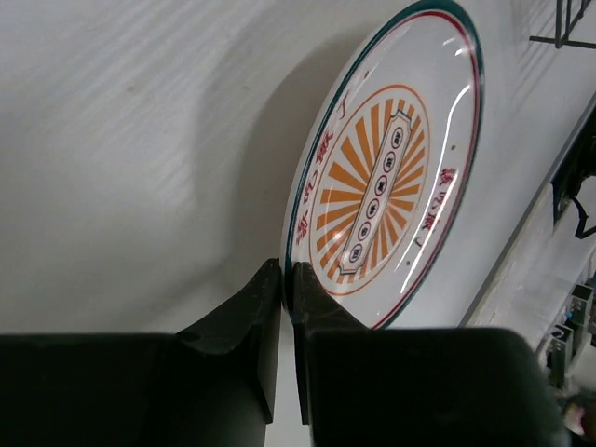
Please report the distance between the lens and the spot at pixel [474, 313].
40 centimetres
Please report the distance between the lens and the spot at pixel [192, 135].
13 centimetres
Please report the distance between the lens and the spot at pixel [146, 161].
12 centimetres
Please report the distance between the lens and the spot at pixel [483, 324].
43 centimetres
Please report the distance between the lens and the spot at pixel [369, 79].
17 centimetres
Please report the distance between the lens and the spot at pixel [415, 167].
22 centimetres
